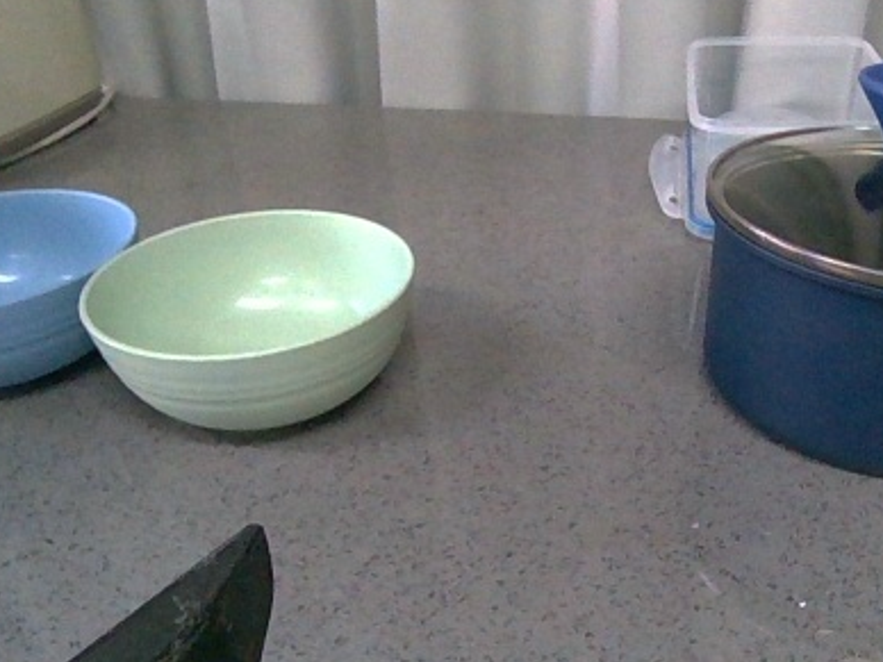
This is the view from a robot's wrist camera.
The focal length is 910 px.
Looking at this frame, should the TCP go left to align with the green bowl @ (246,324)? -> yes
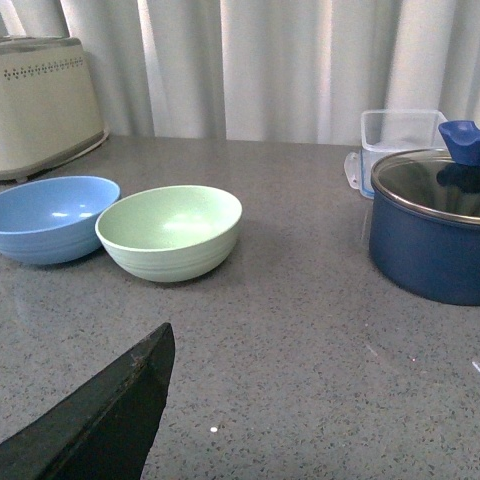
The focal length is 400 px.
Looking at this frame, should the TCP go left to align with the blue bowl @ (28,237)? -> yes
